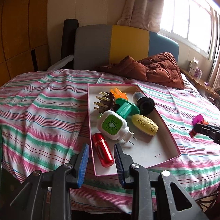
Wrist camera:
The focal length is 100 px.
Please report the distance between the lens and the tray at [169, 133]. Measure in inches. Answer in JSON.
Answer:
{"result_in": 8.7}
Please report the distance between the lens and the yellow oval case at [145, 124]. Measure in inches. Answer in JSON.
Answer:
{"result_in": 9.3}
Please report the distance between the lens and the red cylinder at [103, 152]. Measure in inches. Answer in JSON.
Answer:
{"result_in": 7.0}
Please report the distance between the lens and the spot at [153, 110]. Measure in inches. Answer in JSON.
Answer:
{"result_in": 11.3}
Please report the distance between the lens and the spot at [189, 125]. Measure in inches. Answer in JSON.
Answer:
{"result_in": 12.0}
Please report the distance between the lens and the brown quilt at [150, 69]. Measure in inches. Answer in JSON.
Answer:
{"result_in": 21.4}
